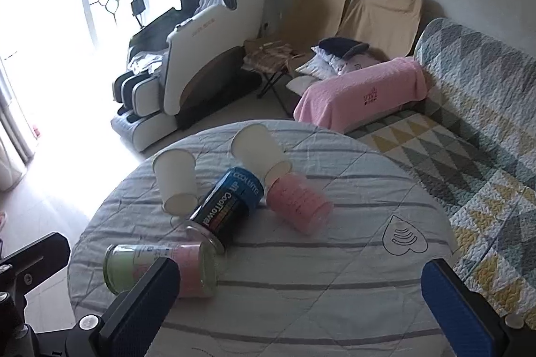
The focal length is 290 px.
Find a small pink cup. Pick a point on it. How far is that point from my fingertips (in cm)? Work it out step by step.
Where the fingertips would meet: pixel (300, 259), depth: about 12.9 cm
Small pink cup: pixel (302, 206), depth: about 35.8 cm
Forward = object depth - fingertip depth = 35.8 - 12.9 = 22.9 cm
Right of the fingertips: about 0.4 cm
Down from the fingertips: about -0.3 cm
Total distance = sqrt(forward^2 + right^2 + down^2) = sqrt(22.9^2 + 0.4^2 + (-0.3)^2) = 22.9 cm
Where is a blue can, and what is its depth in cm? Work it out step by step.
Pixel: (237, 193)
Opposite edges: (210, 191), (244, 219)
Apparent size = sqrt((244 - 210)^2 + (219 - 191)^2) = 44 px
Real size: about 5.8 cm
Depth = focal length * real size / apparent size = 290 * 5.8 / 44 = 38.2 cm
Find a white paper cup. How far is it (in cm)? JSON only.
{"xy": [172, 166], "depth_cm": 40.8}
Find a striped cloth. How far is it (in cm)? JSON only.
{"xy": [316, 335], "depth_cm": 28.4}
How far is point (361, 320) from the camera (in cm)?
29.3
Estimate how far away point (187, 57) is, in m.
1.565
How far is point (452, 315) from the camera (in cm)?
8.3
